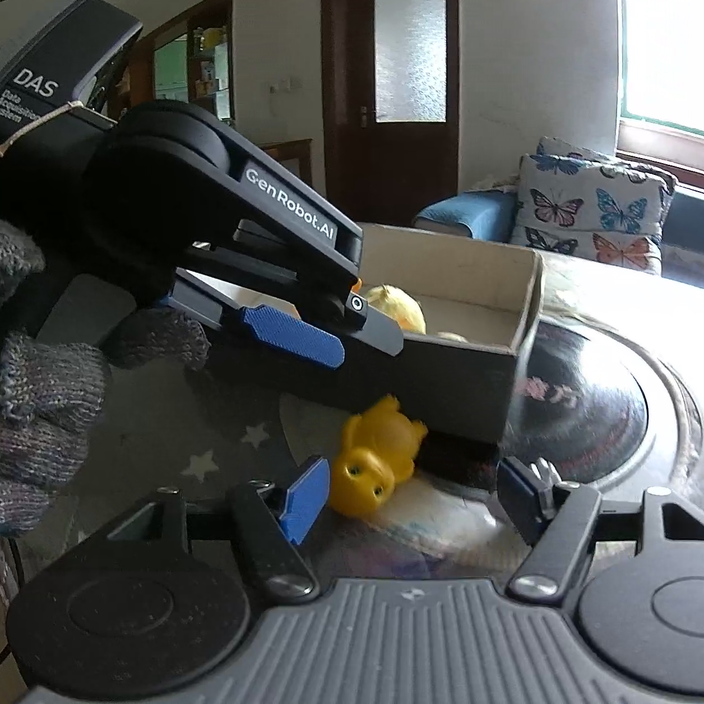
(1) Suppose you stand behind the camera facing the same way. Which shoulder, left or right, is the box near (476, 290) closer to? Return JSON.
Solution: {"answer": "right"}
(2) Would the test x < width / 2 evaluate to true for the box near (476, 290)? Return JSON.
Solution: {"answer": "no"}
